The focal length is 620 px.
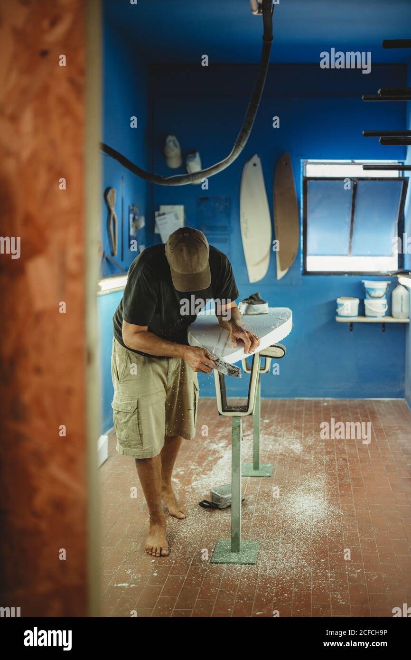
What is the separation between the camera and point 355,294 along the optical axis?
605 cm

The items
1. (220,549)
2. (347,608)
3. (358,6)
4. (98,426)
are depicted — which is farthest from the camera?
(358,6)

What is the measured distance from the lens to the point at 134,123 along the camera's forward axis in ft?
18.1

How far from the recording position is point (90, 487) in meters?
0.97

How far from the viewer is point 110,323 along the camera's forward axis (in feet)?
15.5

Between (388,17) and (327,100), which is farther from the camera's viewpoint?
(327,100)

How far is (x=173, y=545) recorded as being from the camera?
3.12 metres

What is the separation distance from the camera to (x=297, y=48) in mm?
5469

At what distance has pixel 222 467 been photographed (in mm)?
4242

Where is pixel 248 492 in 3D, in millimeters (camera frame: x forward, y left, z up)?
(3826, -270, -1008)

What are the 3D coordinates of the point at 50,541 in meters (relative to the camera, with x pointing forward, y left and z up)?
(0.98, 0.25, -0.34)

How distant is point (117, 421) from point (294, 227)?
3.59 m

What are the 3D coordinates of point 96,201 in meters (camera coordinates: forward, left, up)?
(0.96, 0.17, 0.20)

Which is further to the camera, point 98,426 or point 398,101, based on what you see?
point 398,101

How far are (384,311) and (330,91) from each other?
216 cm

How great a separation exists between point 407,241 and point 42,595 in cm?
543

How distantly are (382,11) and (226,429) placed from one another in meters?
3.51

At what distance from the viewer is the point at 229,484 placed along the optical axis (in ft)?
12.7

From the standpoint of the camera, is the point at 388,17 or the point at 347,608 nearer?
the point at 347,608

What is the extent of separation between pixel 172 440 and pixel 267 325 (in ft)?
2.61

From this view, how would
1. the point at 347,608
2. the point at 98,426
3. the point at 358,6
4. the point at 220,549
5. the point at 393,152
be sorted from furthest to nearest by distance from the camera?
the point at 393,152, the point at 358,6, the point at 220,549, the point at 347,608, the point at 98,426

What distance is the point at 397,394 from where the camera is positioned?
20.0 ft

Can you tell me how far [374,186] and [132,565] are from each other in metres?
4.40
